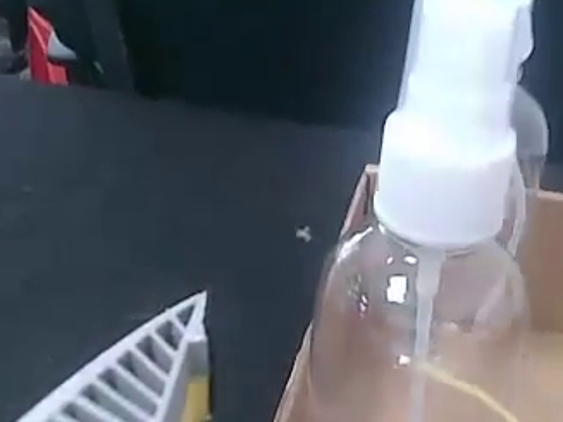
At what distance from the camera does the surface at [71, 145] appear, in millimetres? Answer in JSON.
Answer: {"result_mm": 363}
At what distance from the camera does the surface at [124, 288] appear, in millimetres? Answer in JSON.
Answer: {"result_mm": 283}
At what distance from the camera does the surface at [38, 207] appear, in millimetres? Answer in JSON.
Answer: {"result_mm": 320}
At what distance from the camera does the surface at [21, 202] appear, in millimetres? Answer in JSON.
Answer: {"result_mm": 323}
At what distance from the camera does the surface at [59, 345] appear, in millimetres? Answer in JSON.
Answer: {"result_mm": 258}
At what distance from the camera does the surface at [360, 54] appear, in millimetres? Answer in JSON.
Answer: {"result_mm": 439}
